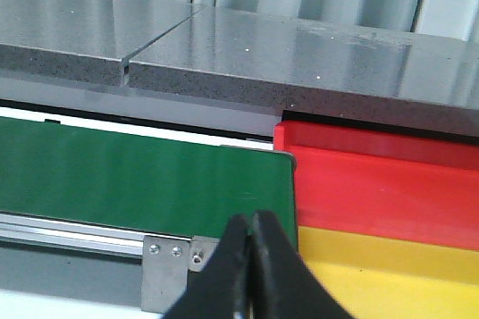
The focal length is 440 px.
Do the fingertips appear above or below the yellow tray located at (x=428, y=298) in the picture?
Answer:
above
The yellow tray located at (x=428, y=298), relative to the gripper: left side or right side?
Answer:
right
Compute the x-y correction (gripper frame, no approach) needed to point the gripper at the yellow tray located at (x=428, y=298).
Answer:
right 0.147 m, down 0.198 m
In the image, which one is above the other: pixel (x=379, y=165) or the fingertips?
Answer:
pixel (x=379, y=165)
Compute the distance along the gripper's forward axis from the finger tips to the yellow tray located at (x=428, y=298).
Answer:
0.206 m
